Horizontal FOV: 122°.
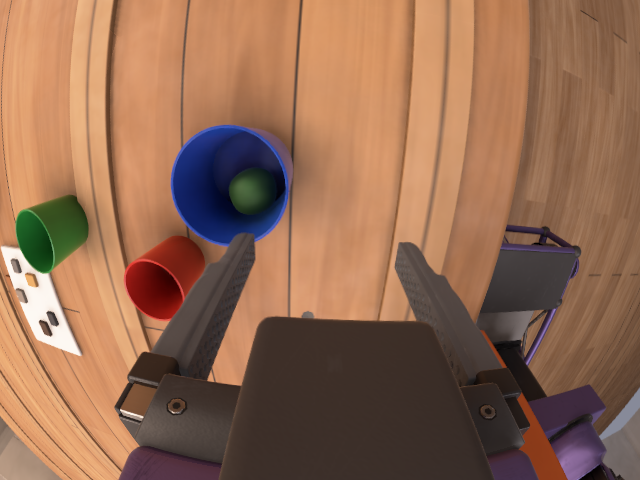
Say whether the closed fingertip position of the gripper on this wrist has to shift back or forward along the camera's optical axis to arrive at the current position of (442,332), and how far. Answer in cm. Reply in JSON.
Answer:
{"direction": "back", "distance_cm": 7.1}

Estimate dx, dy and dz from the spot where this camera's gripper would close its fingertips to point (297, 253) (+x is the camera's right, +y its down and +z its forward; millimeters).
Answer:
(-26, 7, 132)

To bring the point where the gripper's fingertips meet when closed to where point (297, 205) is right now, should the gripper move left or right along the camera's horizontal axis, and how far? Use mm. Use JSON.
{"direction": "left", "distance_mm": 25}

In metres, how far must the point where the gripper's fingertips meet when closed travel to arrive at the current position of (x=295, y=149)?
0.130

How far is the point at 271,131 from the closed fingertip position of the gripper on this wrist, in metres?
0.143

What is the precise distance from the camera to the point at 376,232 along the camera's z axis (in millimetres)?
290

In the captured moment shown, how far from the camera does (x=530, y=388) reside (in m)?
0.512

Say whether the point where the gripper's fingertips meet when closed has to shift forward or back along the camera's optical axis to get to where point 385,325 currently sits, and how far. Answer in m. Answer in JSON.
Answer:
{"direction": "back", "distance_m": 0.120}

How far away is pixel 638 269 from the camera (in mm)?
1239

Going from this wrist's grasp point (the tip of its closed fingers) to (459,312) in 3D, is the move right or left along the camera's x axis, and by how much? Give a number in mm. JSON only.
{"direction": "right", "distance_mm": 50}

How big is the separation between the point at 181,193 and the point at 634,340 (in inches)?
133.08

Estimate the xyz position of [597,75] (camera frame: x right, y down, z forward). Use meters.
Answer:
(1.336, -0.792, 0.837)

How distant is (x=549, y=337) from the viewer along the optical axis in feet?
4.640

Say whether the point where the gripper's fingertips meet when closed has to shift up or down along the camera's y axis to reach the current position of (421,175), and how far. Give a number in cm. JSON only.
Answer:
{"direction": "up", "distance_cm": 6.5}

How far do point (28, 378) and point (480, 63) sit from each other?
1080 mm

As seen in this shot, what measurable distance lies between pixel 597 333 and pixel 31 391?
2.995 meters

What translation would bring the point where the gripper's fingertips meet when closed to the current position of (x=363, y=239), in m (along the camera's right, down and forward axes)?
(0.039, -0.007, 0.125)

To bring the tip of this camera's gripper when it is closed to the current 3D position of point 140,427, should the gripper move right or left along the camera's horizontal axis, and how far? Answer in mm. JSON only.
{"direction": "left", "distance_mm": 39}

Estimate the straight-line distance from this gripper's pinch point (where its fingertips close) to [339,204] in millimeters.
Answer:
119

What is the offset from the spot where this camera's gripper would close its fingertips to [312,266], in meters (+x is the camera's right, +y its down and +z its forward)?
(-0.011, 0.021, 0.137)
